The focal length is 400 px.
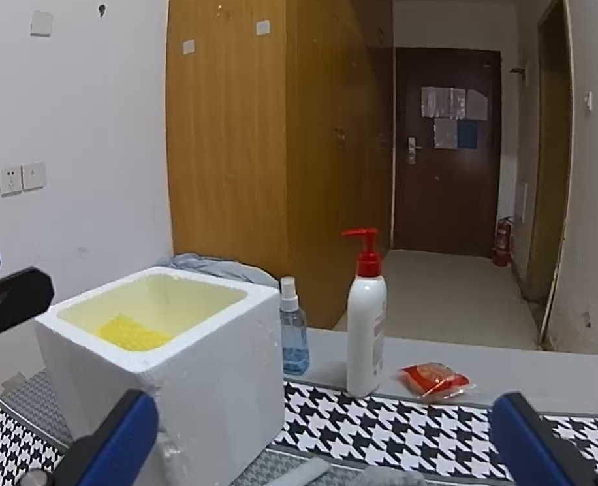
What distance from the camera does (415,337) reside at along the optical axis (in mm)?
2147

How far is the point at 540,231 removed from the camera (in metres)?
2.427

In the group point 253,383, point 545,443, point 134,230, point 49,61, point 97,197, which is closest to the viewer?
point 545,443

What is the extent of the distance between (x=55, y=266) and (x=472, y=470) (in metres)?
1.356

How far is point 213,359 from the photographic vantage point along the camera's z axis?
0.290 metres

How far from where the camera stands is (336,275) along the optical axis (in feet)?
7.424

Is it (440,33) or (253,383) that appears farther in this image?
(440,33)

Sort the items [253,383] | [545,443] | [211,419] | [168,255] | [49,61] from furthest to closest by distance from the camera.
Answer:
1. [168,255]
2. [49,61]
3. [253,383]
4. [211,419]
5. [545,443]

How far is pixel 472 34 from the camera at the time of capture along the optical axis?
10.568 feet

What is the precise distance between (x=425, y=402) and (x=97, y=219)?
1.343 m

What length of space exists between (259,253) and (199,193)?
37.8cm

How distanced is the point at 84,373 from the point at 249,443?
165 millimetres

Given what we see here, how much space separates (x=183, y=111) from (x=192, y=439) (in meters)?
1.608

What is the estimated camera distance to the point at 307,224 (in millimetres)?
1785

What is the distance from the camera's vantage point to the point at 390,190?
12.498ft

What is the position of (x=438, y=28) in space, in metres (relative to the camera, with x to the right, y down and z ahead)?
(1.311, -2.128, 3.338)

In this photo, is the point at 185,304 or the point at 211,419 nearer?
the point at 211,419

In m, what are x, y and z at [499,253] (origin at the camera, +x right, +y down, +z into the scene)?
(1.849, 0.067, 3.385)

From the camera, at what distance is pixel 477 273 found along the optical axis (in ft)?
10.553

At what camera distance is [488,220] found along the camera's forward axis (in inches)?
140.26

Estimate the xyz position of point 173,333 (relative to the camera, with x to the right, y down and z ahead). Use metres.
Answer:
(-0.147, 0.102, 0.441)

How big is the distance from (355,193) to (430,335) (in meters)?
1.009

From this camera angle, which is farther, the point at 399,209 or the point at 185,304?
the point at 399,209
